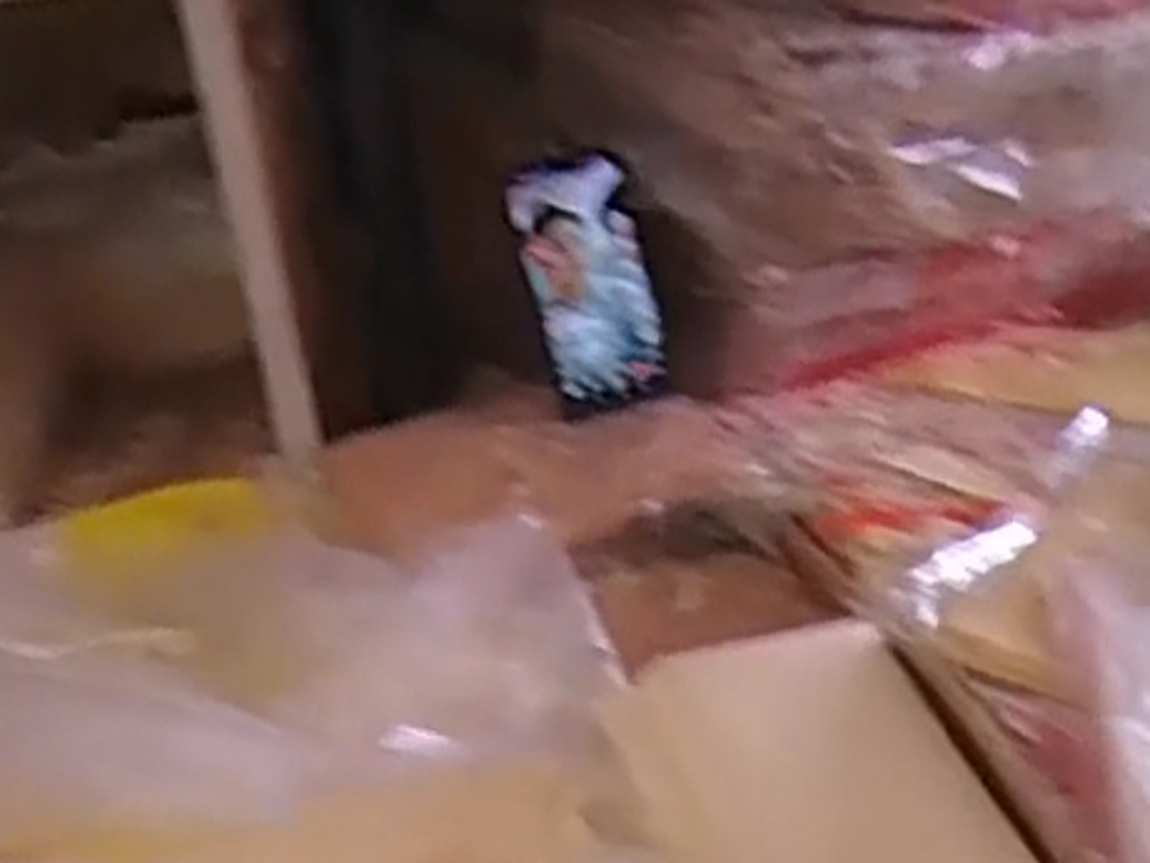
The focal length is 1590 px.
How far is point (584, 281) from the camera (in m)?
0.966
